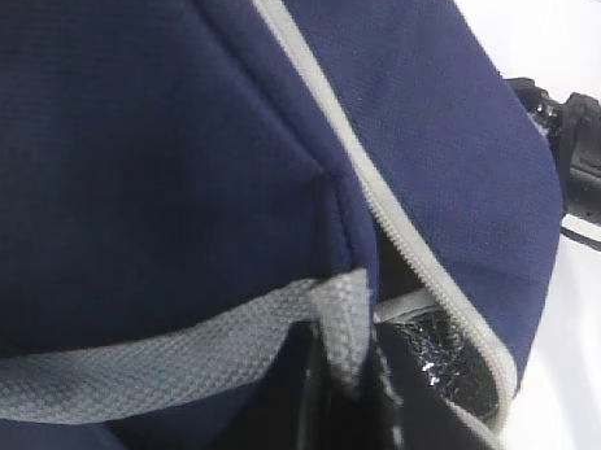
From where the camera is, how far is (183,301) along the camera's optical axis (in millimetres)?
128

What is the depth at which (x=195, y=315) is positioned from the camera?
5.05 inches

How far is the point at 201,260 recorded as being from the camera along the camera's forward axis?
0.125 meters

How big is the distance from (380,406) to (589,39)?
795mm

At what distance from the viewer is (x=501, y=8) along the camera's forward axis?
635 mm

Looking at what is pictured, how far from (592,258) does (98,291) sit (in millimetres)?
575

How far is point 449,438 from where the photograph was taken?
82mm

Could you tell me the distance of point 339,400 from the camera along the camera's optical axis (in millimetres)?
106

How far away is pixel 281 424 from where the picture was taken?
88 millimetres

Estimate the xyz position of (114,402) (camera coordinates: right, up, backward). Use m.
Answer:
(-0.034, -0.033, -0.122)

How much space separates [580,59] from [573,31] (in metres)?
0.036

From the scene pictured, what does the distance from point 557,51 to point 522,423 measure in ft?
1.399

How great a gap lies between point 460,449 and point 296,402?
0.025 meters

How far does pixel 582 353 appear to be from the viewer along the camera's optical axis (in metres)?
0.544

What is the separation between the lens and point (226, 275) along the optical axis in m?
0.125

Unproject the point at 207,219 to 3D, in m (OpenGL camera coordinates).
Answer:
(-0.018, 0.001, -0.123)

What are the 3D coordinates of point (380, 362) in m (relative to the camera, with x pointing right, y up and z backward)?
(0.013, -0.022, -0.101)
